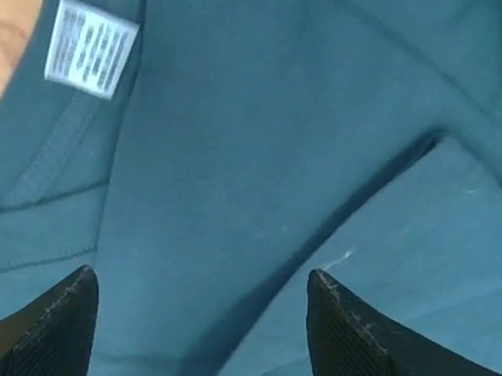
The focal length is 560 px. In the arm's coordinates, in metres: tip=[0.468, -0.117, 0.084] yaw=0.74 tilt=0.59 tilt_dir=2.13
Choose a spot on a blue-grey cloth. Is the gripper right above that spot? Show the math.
Blue-grey cloth: at (386, 85)
Spot straight below the gripper: (180, 211)
Error right in the image ≈ 0.078 m
Error up in the image ≈ 0.048 m
Image right, in the arm's axes = (cos(yaw), sin(yaw)) = (cos(0.74), sin(0.74)) = (0.738, 0.674)
Image up, in the arm's axes = (-sin(yaw), cos(yaw)) = (-0.674, 0.738)
Move = error right × image right + error up × image up = 0.078 × (0.738, 0.674) + 0.048 × (-0.674, 0.738) = (0.025, 0.088) m
Goal = tip + move = (0.468, -0.117) + (0.025, 0.088) = (0.493, -0.029) m
Length of the move = √(0.025² + 0.088²) = 0.091 m
Lined up (within 0.02 m)? 0.091 ≥ 0.02, so no
